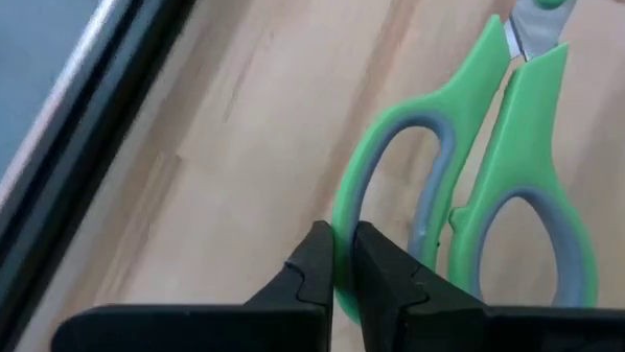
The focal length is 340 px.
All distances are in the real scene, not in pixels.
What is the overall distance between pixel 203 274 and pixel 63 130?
9.4 cm

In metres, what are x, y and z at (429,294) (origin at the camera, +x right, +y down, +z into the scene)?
(0.021, 0.022, 0.062)

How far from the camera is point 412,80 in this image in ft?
0.470

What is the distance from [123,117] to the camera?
150 mm

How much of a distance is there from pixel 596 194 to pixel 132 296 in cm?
19.5

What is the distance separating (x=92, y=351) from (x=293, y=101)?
12.3 cm

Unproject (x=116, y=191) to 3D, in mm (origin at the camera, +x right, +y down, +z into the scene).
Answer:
(-85, 7, 147)

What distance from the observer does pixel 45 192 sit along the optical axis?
0.151m

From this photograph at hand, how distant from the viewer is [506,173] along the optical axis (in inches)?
3.90

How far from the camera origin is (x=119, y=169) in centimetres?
14.8

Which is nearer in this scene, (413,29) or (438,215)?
(438,215)

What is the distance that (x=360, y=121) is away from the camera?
14.3cm

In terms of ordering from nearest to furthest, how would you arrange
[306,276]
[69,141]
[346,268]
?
1. [306,276]
2. [346,268]
3. [69,141]

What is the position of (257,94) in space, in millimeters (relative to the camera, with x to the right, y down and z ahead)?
(-24, -35, 148)

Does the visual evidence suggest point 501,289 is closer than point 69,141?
Yes

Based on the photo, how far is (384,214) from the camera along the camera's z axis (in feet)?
0.453

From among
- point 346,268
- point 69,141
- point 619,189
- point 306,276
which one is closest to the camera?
point 306,276

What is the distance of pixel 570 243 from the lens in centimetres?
10.1

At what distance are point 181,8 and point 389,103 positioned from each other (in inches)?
3.98

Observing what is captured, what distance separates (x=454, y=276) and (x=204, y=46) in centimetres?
13.6

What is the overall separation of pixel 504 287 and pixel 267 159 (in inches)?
4.29

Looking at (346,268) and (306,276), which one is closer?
(306,276)

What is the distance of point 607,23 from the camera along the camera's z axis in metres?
0.139
